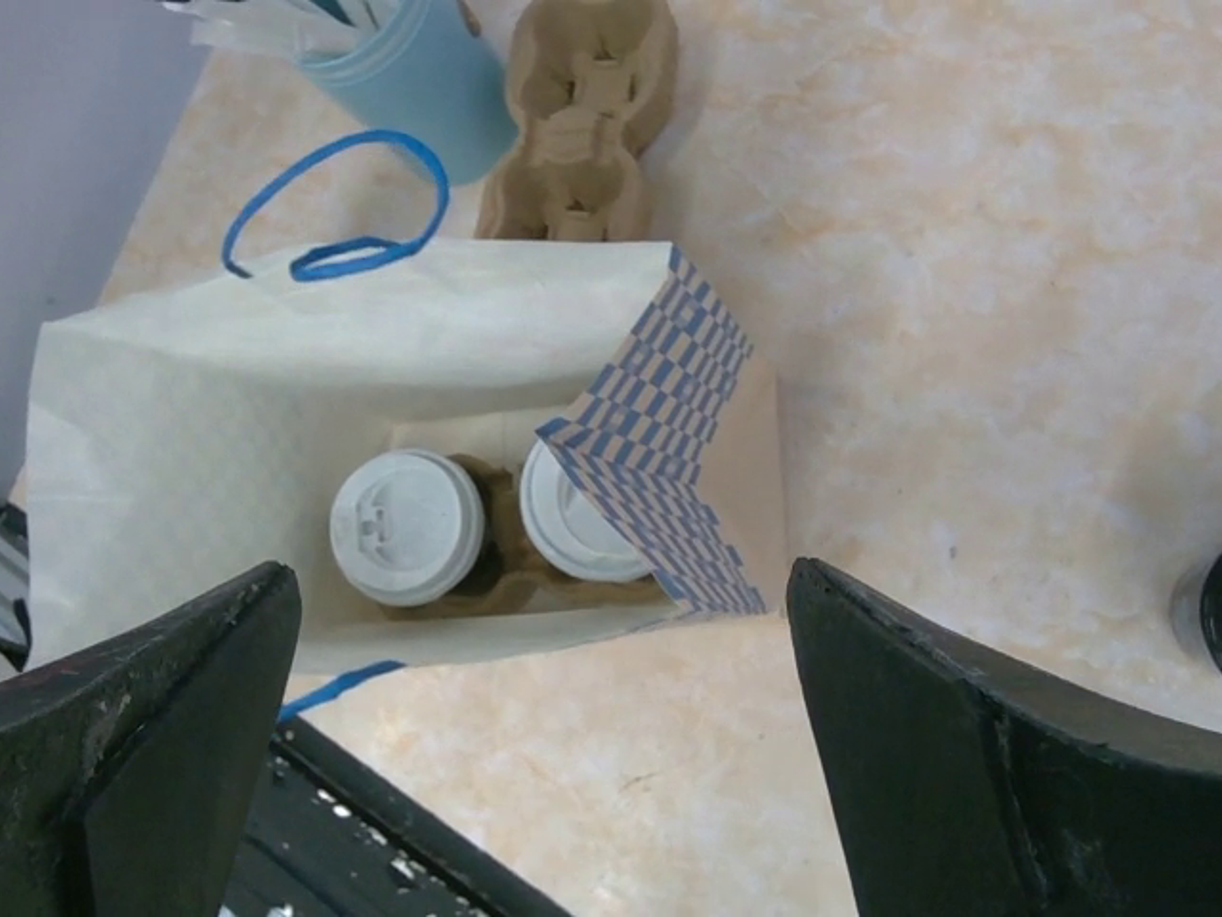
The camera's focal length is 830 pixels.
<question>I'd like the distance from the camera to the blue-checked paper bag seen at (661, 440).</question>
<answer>359 millimeters</answer>
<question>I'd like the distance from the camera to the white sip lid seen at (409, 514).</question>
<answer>466 millimeters</answer>
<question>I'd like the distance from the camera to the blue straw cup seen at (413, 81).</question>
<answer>512 millimeters</answer>
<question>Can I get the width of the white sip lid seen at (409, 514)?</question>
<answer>87 millimeters</answer>
